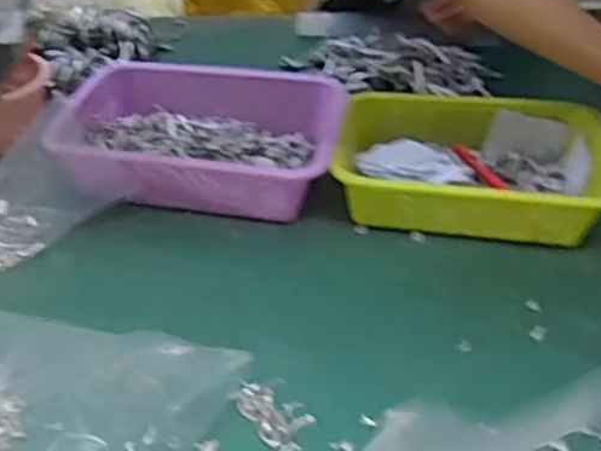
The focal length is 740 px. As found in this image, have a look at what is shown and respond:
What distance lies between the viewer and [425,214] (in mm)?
777

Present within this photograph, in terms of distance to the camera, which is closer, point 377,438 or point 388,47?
point 377,438

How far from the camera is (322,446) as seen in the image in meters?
0.551

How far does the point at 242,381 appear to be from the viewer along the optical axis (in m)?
0.596

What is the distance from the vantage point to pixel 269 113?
901 millimetres

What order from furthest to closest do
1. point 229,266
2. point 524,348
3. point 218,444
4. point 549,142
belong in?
point 549,142 → point 229,266 → point 524,348 → point 218,444

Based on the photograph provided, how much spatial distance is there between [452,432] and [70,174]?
1.472 ft

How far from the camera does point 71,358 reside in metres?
0.597

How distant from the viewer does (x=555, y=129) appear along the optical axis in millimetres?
849

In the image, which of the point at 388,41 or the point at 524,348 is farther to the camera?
the point at 388,41

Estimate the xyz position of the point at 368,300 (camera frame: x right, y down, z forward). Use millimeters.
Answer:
(61, 70, 698)

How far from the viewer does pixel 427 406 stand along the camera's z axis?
0.588 metres

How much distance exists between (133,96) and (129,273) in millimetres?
292

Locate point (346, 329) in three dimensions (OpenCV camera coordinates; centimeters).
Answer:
(3.9, 9.3, 66.8)

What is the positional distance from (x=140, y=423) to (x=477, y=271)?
0.355 meters

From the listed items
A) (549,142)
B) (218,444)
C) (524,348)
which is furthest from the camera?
(549,142)

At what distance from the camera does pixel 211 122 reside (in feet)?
2.971

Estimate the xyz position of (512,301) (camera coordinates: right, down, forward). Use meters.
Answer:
(0.187, 0.070, 0.702)

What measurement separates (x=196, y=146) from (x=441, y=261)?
0.969 feet

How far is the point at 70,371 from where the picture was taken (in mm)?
585

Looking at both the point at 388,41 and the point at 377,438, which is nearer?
the point at 377,438

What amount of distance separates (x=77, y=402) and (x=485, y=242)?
1.424 ft

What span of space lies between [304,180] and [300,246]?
0.215ft
